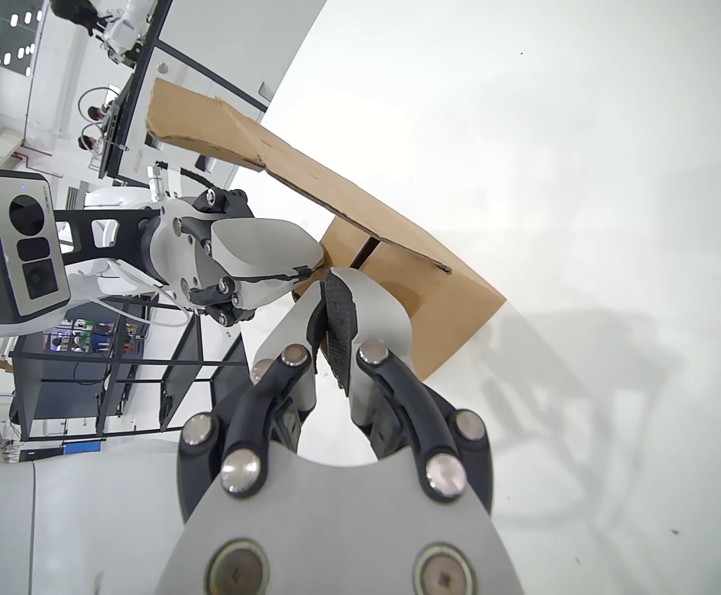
What distance separates the point at x=326, y=425 from the camera?
10 in.
Can you tell how far the point at x=388, y=131 is from the camera?
10 in.
What distance separates the point at x=603, y=254 from the camera?
5 in.
Please tell me the depth of the point at x=317, y=257 as seen from the camera.
6 in.
